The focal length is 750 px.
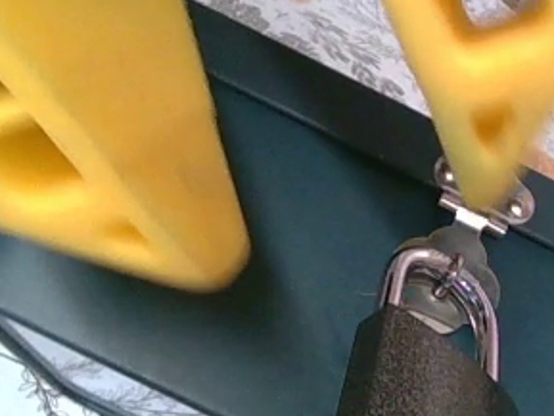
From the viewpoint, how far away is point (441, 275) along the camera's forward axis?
0.455 feet

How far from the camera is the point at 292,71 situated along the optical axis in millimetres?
163

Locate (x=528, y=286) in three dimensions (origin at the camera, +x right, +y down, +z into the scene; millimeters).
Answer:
(50, 16, 145)

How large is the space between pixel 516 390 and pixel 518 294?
0.02 metres

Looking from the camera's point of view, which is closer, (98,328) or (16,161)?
(16,161)

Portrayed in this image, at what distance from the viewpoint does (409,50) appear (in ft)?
0.24

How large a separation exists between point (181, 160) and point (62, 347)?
53mm

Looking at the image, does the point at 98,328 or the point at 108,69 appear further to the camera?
the point at 98,328

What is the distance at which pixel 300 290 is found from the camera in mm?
143

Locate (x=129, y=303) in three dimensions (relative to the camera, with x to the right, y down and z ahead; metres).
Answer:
(-0.026, 0.017, 0.140)

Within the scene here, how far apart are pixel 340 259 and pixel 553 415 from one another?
0.165 ft

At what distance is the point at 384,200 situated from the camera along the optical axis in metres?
0.15

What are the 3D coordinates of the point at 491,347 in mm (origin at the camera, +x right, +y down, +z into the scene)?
(38, 25, 129)

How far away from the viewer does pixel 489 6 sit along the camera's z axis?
2.028ft

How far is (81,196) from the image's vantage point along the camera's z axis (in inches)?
3.68

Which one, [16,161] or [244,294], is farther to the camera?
[244,294]

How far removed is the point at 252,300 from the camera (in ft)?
0.46

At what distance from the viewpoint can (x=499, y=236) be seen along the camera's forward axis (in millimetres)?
148

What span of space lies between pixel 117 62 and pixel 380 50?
1.385ft

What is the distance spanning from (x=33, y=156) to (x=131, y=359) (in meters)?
0.05

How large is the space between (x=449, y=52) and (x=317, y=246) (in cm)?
8.0
